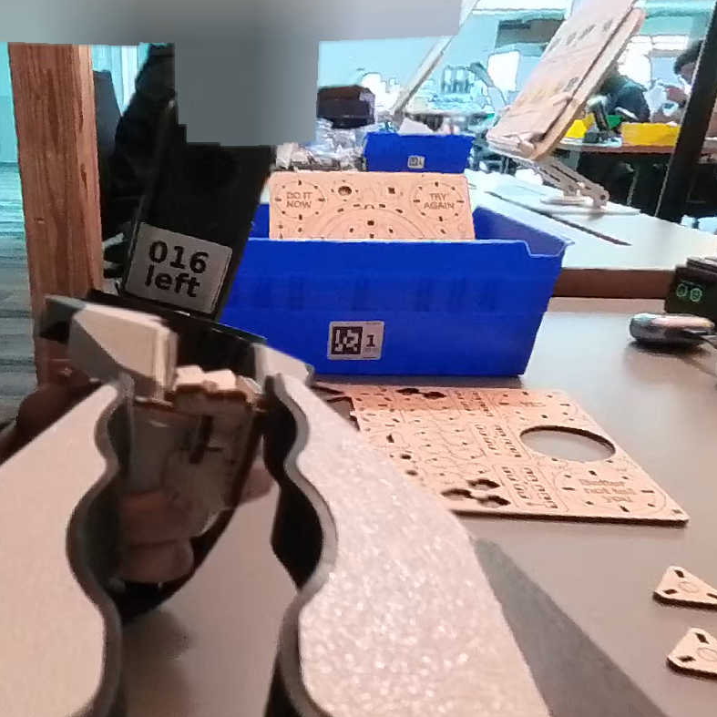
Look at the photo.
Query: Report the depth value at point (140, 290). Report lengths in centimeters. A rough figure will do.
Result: I'd say 30 cm.
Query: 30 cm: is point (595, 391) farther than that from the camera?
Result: Yes
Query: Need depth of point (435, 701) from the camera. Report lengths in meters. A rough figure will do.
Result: The camera is 0.07 m from point (435, 701).
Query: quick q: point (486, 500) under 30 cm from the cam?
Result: No
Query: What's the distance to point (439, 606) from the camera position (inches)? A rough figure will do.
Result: 3 in from the camera.
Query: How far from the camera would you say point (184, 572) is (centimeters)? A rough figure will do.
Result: 25 cm.
